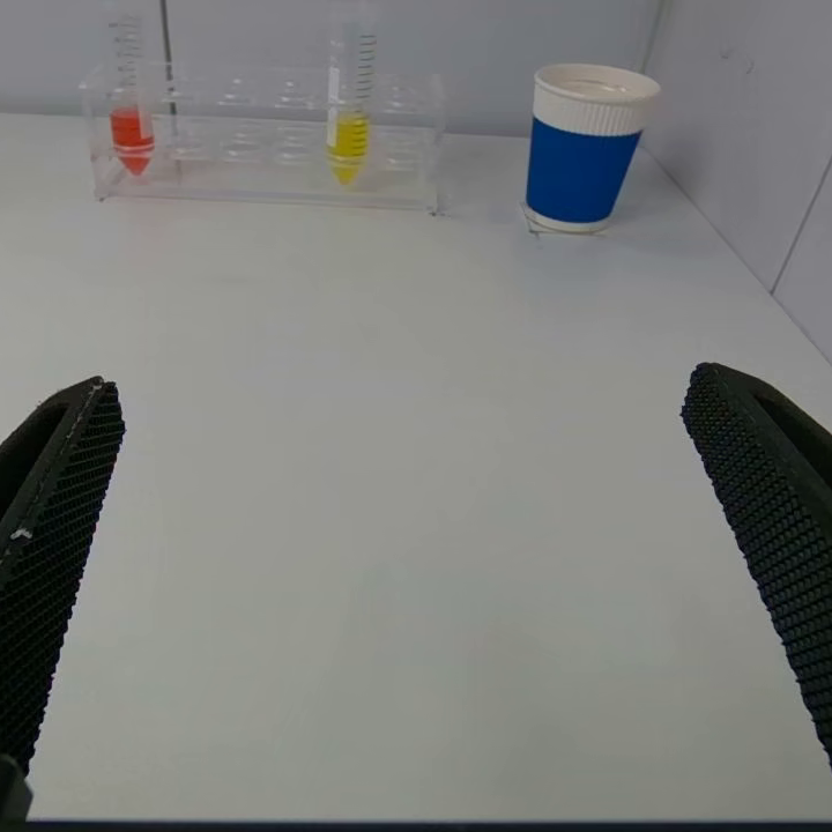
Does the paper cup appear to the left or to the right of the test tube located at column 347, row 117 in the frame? right
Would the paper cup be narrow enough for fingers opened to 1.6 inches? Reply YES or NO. NO
